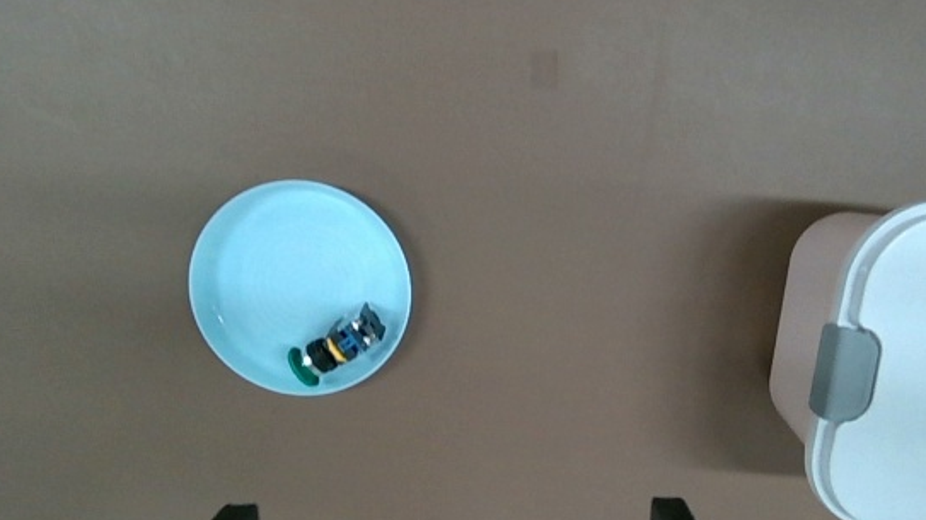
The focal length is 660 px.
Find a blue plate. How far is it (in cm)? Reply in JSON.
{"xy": [289, 258], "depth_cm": 56.0}
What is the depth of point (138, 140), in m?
0.539
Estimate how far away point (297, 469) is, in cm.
60.1
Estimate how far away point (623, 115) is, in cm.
54.5
